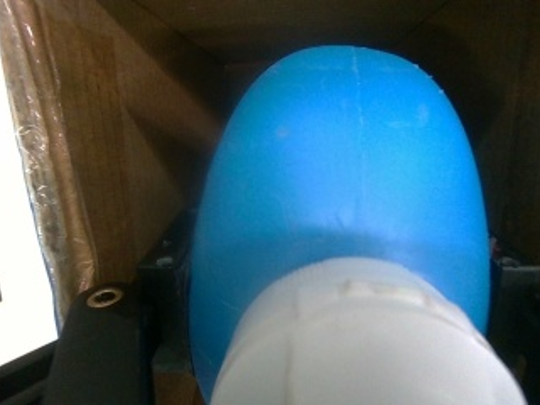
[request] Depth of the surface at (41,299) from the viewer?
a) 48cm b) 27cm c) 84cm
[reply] b
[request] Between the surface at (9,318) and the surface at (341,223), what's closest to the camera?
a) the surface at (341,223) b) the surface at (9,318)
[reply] a
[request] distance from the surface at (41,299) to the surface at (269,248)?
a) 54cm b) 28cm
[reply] b
